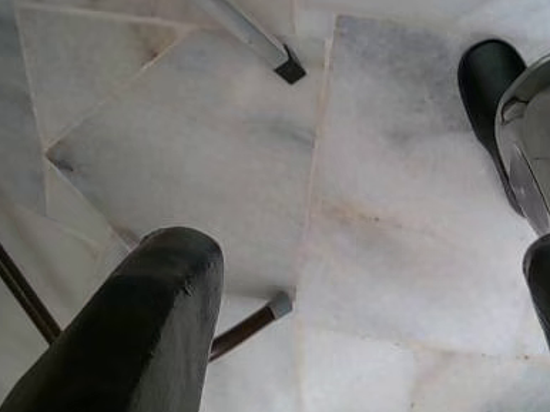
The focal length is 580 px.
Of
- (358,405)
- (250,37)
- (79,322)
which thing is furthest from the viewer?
(358,405)

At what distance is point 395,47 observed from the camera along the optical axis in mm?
570

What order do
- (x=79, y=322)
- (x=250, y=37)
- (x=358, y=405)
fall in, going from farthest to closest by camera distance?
(x=358, y=405), (x=250, y=37), (x=79, y=322)

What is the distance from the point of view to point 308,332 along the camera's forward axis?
2.266ft

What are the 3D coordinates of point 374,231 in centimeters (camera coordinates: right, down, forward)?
(11.2, 2.9, 63.3)

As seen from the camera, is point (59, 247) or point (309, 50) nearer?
point (309, 50)

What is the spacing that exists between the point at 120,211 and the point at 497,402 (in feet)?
1.657

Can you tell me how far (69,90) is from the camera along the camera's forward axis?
0.671 meters

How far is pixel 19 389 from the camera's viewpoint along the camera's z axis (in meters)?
0.065

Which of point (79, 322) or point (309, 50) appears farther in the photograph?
point (309, 50)

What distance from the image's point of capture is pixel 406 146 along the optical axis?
0.597 metres

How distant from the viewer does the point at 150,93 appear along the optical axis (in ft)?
2.125

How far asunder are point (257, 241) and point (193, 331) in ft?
1.920

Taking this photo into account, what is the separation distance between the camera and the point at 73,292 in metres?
0.754

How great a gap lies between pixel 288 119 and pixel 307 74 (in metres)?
0.051

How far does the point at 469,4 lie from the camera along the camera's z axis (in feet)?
1.784

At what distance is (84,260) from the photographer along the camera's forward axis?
734mm

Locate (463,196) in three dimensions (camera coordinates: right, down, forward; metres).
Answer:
(0.203, -0.011, 0.598)

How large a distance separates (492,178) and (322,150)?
0.600 ft

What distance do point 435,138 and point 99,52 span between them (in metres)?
0.374

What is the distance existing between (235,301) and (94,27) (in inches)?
13.51

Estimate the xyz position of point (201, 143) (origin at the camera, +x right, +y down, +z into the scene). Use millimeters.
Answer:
(-79, -69, 651)

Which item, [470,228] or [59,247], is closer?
[470,228]
